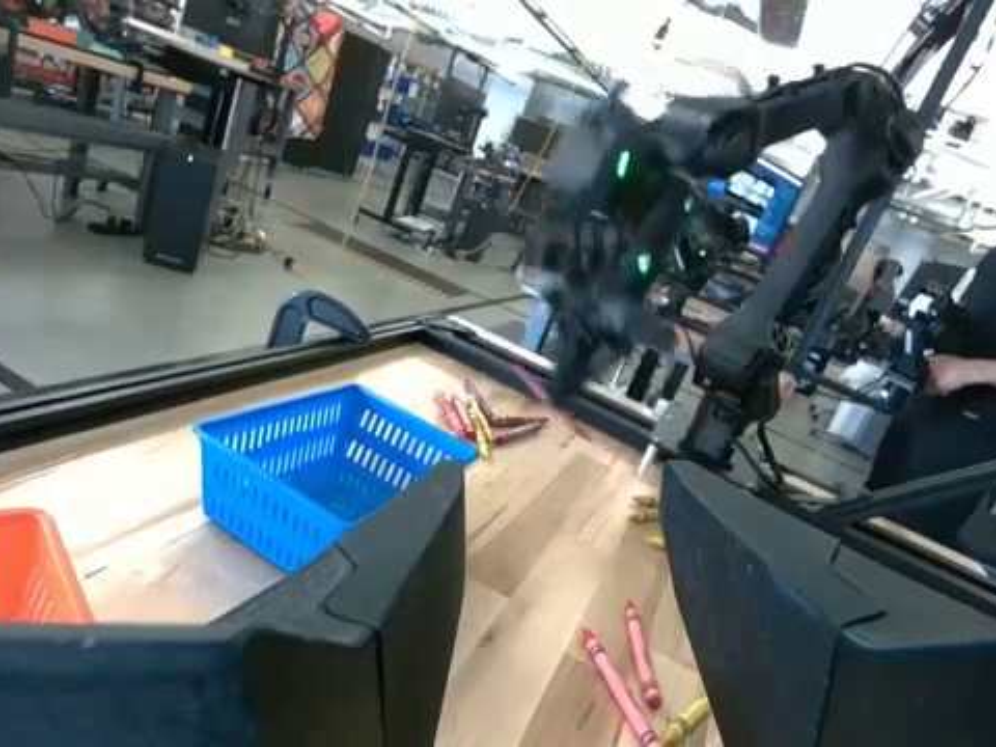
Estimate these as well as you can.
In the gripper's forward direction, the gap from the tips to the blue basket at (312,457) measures 12.7 in.
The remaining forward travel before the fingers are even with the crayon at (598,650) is 8.8 in.
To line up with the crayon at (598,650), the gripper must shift right.
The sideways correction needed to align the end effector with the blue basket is 5.9 in left.
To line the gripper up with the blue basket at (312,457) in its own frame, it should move 5.9 in left and 6.1 in down.
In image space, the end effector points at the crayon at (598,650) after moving down.
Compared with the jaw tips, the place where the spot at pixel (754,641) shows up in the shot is lower.
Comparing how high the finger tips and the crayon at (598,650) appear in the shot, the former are higher.
